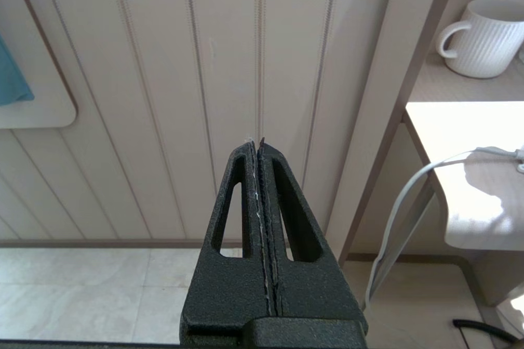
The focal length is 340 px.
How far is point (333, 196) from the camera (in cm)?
87.6
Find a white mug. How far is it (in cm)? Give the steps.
Position in the image: (496, 21)
Edge pixels: (461, 20), (515, 53)
Span in the image = sqrt((515 - 461)^2 + (53 - 20)^2) = 63 px
Actual span ≈ 9.1 cm
Distance from the camera = focal length * actual span / span in the image = 340 * 9.1 / 63 = 49.1 cm
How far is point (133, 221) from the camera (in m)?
0.981
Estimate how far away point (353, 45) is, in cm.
58.5
